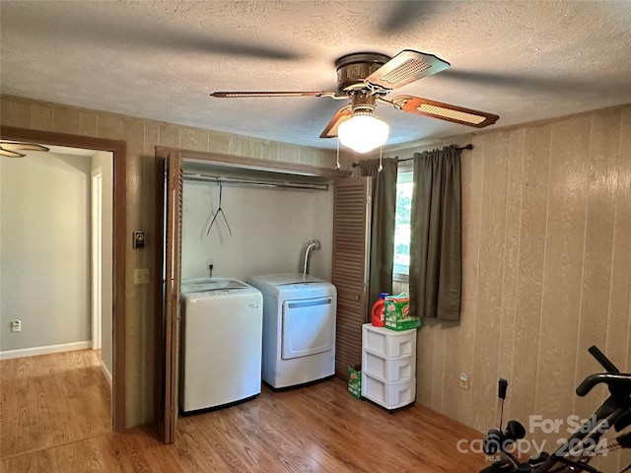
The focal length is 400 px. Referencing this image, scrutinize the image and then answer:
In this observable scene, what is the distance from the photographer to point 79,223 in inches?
184

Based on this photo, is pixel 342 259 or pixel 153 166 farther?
pixel 342 259

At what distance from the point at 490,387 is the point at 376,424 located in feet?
3.01

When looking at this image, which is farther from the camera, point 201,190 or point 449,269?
point 201,190

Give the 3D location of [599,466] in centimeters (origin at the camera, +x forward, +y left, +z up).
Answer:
(243, -172, -140)

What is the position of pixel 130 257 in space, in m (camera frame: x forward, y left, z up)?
(2.96, 1.36, -0.16)

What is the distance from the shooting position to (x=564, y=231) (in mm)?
2576

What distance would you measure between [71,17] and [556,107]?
8.14ft

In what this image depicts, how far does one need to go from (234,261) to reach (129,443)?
188 cm

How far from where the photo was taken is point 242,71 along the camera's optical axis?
1.90 m

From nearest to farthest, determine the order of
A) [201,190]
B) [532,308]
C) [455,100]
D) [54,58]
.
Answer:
[54,58] → [455,100] → [532,308] → [201,190]

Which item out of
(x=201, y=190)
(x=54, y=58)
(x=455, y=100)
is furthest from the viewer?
(x=201, y=190)

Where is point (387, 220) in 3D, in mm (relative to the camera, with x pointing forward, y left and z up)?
(3705, -670, 150)

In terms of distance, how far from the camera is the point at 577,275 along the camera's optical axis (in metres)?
2.51

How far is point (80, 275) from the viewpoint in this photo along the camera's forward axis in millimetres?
4719

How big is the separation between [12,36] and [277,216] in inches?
118

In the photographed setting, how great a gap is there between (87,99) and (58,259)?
2813mm

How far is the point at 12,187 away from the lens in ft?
14.1

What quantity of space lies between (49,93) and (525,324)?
341 centimetres

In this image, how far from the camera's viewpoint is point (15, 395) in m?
3.51

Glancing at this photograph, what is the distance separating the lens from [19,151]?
12.3 feet

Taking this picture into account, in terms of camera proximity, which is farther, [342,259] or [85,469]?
[342,259]

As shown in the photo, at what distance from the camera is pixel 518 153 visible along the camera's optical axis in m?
2.82
